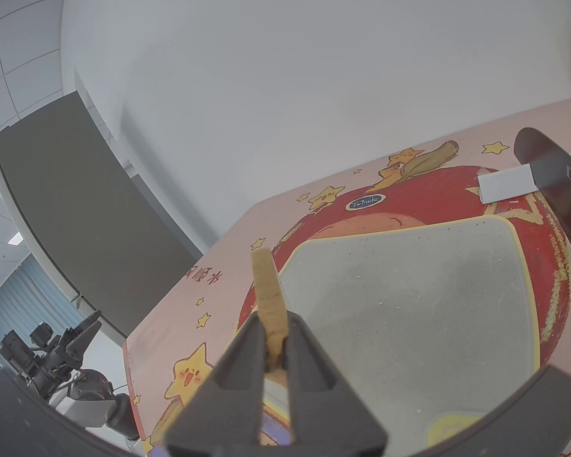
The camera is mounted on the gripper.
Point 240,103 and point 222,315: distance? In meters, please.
Just about 0.493 meters.
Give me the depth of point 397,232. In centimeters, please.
About 19.8 centimeters from the camera.
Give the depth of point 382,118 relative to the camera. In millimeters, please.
It's roughly 333 millimeters from the lens.
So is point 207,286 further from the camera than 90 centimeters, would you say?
no
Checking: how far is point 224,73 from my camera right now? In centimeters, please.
Point 224,73 sits about 40.6 centimeters away.
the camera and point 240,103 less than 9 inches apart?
no
